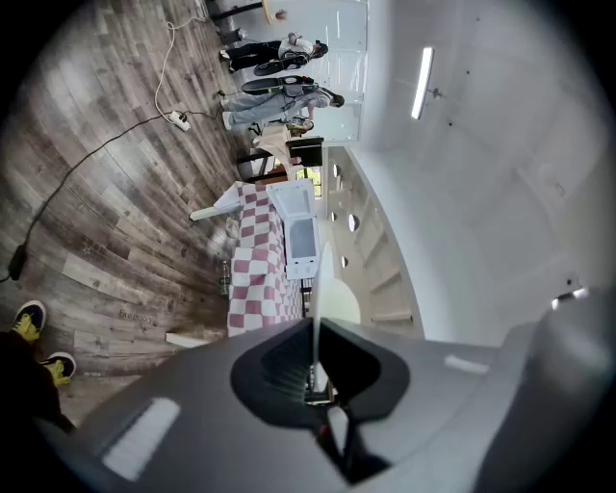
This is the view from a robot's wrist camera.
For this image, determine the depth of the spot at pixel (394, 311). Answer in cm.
450.2
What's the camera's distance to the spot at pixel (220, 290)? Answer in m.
1.275
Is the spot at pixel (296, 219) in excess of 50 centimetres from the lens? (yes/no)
Yes
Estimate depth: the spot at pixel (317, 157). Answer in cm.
205.0
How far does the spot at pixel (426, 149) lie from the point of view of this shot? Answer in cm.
230.7
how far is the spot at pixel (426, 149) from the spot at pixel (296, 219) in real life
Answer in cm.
347.1
